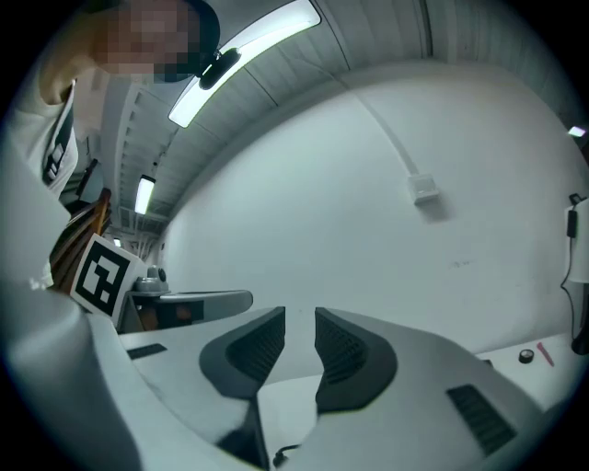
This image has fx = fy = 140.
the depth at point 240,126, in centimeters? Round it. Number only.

118

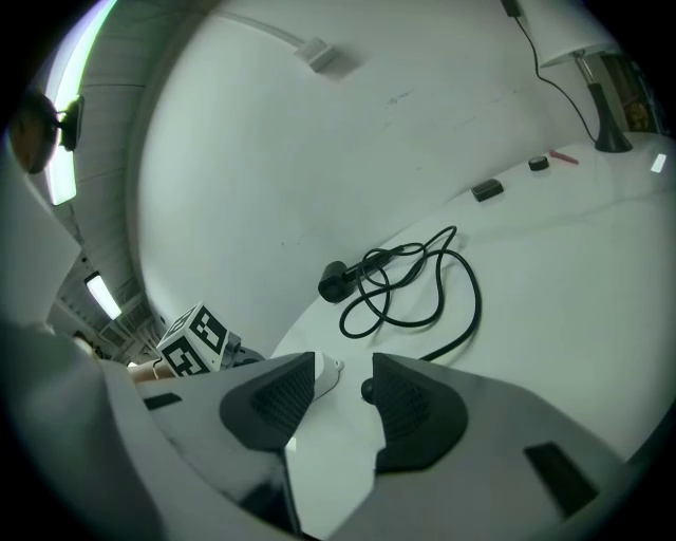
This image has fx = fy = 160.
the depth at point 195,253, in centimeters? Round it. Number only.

73

